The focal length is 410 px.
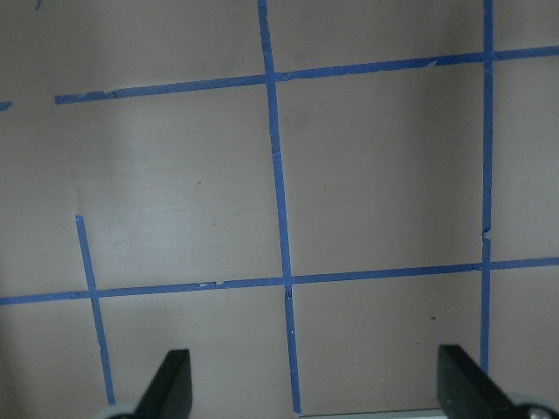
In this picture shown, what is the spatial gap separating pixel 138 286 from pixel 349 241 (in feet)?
0.88

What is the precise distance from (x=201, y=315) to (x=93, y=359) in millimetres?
160

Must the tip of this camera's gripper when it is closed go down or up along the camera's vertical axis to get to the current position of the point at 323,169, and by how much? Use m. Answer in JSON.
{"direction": "up", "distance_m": 0.104}

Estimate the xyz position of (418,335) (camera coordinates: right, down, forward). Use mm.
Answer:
(171, 157, 506)

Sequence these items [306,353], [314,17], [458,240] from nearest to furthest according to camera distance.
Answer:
[314,17] → [458,240] → [306,353]

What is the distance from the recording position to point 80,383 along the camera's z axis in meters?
0.54

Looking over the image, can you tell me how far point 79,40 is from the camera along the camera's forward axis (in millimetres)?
452

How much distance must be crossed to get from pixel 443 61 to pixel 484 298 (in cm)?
28.2

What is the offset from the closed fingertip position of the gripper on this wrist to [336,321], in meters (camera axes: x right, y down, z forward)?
(0.057, 0.082, 0.347)

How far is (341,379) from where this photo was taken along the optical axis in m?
0.52

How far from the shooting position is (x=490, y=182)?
464mm

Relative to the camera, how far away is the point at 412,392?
0.52m

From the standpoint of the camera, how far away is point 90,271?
50.7 cm

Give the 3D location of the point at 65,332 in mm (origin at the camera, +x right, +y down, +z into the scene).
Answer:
(-279, 159, 526)

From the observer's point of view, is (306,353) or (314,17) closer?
(314,17)

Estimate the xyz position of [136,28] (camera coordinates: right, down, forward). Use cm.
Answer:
(-15.9, -20.0, 44.7)

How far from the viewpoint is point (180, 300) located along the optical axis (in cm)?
51.0

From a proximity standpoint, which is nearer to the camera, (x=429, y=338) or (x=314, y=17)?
(x=314, y=17)

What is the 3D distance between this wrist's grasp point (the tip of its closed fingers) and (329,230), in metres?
0.33

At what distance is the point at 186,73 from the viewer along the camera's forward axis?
454 millimetres

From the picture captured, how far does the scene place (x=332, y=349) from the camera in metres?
0.51

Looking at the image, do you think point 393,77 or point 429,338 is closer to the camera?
point 393,77

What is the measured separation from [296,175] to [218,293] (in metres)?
0.18

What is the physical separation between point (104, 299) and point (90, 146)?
0.19 meters

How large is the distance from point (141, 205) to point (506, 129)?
42.8 centimetres

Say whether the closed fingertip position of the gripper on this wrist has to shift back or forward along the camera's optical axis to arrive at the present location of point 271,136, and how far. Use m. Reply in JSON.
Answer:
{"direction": "forward", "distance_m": 0.304}

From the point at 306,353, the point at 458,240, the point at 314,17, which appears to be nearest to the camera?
the point at 314,17
